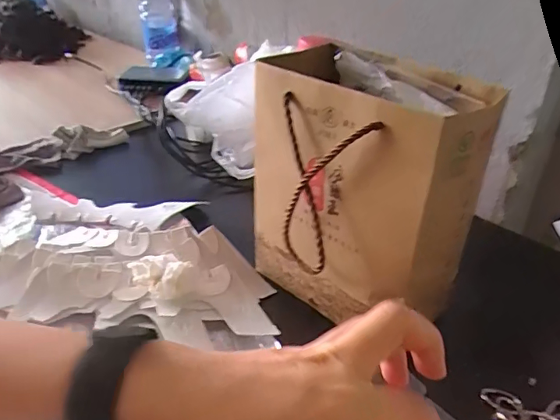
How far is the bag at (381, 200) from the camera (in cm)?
42.4
